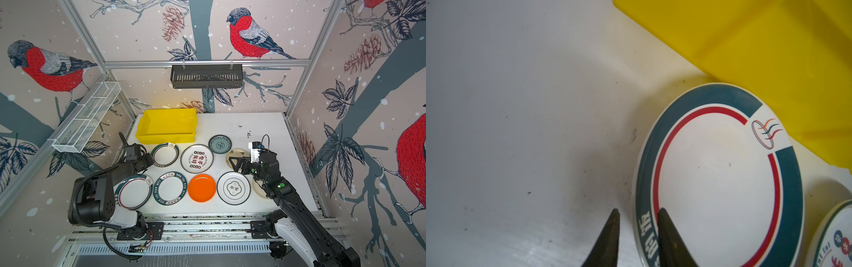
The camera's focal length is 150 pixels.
Q: Determine which is closer to the fingertips between the green-rimmed plate at pixel 716,185 and the yellow bin at pixel 760,46. Tell me briefly.
A: My pick is the green-rimmed plate.
